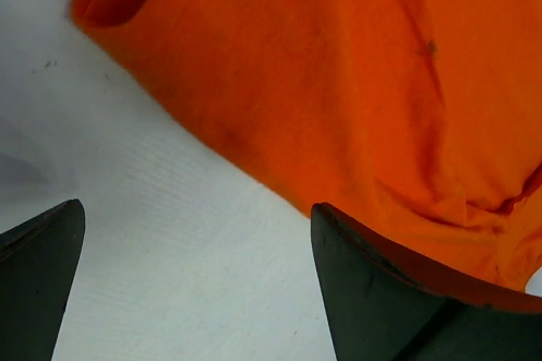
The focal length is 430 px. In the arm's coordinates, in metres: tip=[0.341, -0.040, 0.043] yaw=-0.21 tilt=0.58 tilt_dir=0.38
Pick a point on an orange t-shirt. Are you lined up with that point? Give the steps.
Orange t-shirt: pixel (361, 47)
Going straight down, the gripper lands at: (164, 166)
Gap right in the picture ≈ 0.091 m
Gap up in the picture ≈ 0.037 m
Picture right, in the arm's axes = (cos(yaw), sin(yaw)) = (cos(-0.21), sin(-0.21)) = (0.978, -0.208)
Picture up, in the arm's axes = (-sin(yaw), cos(yaw)) = (0.208, 0.978)
Move = gap right × picture right + gap up × picture up = 0.091 × (0.978, -0.208) + 0.037 × (0.208, 0.978) = (0.097, 0.017) m
New position = tip + move = (0.341, -0.040) + (0.097, 0.017) = (0.438, -0.023) m
Distance to move = √(0.097² + 0.017²) = 0.098 m
Lined up (within 0.02 m)? 0.098 ≥ 0.02, so no
